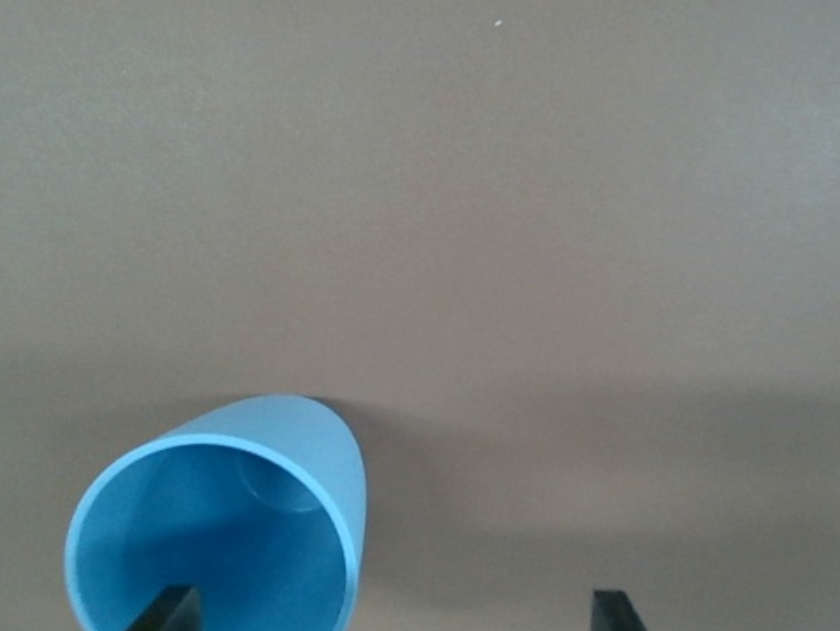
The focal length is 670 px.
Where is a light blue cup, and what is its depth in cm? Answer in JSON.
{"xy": [241, 506], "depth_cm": 27.3}
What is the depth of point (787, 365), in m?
0.274
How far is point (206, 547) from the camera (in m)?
0.241
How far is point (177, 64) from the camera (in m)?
0.256
